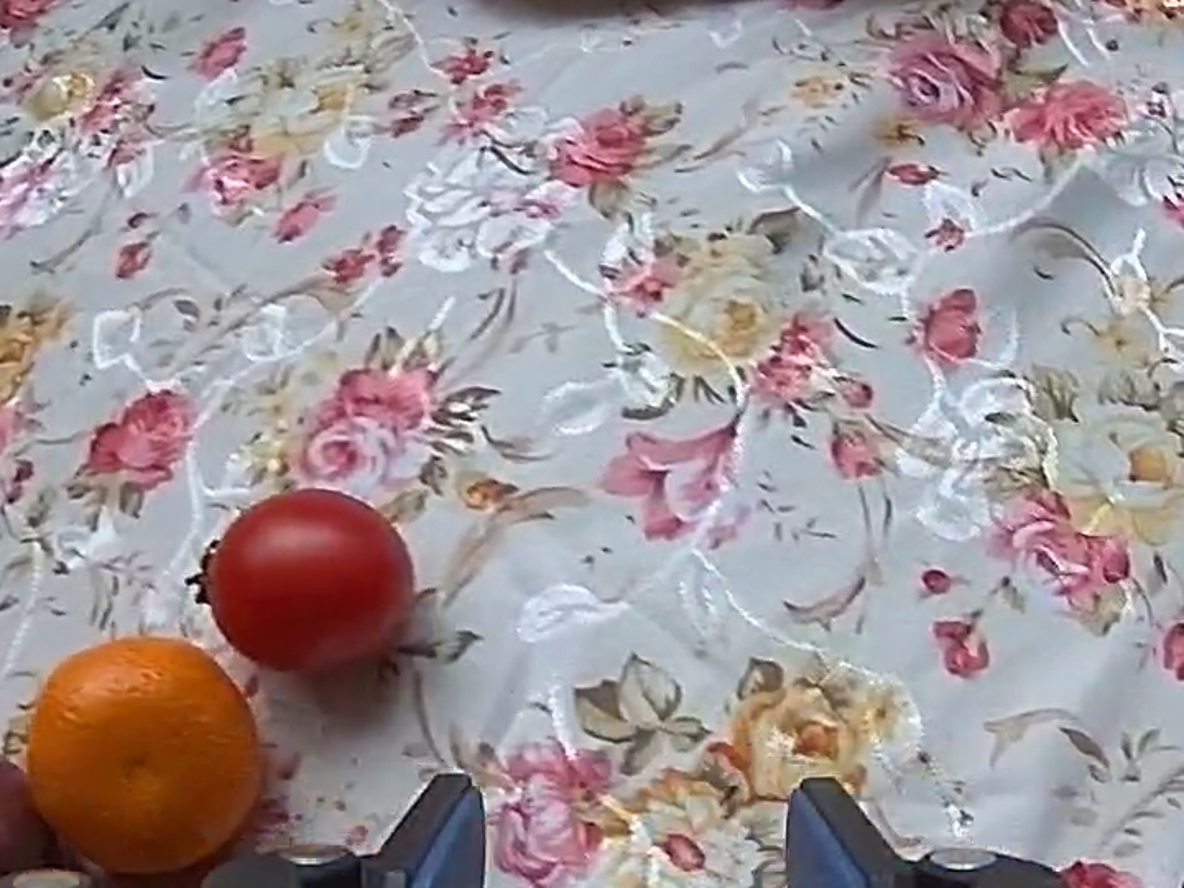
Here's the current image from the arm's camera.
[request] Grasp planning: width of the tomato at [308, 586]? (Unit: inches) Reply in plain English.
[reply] For the tomato at [308, 586], the width is 1.4 inches.
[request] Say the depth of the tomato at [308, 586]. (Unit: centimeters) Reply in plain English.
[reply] The tomato at [308, 586] lies at roughly 19.5 centimeters from the camera.
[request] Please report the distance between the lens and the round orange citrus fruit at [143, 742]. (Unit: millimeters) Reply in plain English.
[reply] The camera sees the round orange citrus fruit at [143, 742] at a depth of 180 millimeters.
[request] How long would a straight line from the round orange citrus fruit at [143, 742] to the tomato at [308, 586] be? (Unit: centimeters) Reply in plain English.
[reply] The tomato at [308, 586] lies at a distance from the round orange citrus fruit at [143, 742] of about 3.7 centimeters.
